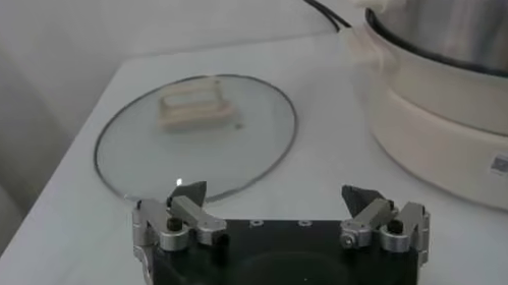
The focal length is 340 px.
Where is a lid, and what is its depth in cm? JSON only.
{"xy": [207, 129], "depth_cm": 44.9}
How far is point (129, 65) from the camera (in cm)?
65.3
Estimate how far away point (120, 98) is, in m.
0.550
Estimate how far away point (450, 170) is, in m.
0.308
